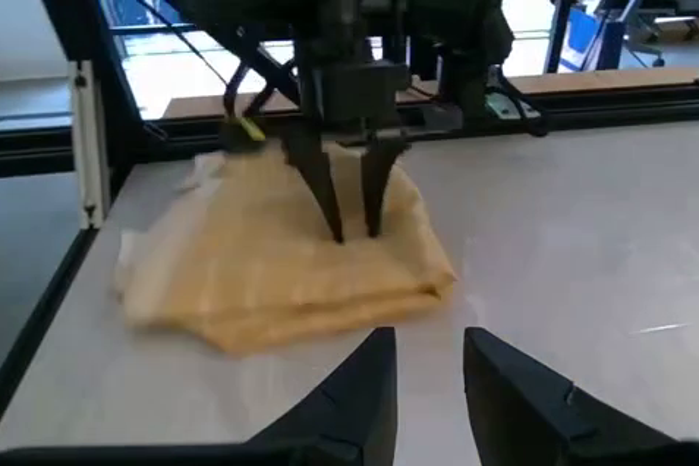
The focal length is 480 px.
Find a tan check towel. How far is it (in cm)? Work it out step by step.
Position in the image: (241, 276)
Endpoints: (120, 279), (425, 213)
Size in pixels = √((425 − 120)² + (279 − 213)²) = 312 px
Real size ≈ 24.1 cm
Depth = focal length × real size ÷ size in pixels = 480 × 24.1 ÷ 312 = 37.1 cm
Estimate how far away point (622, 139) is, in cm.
52.6
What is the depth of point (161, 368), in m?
0.299
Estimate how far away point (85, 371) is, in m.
0.298
